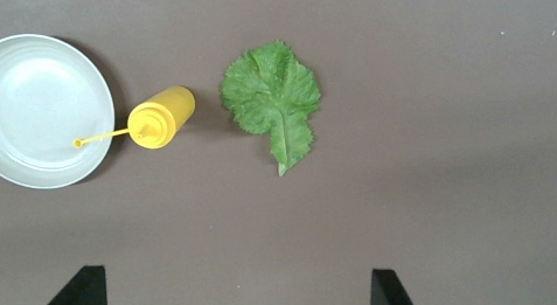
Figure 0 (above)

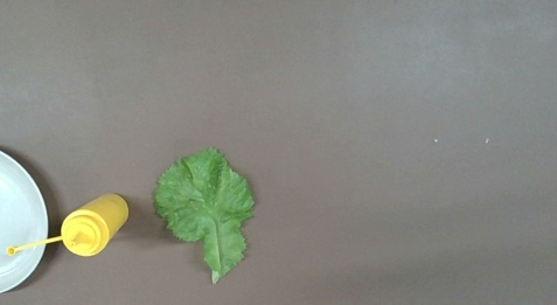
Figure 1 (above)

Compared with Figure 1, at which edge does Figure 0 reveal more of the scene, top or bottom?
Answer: Bottom
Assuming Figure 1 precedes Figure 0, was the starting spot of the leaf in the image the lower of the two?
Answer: Yes
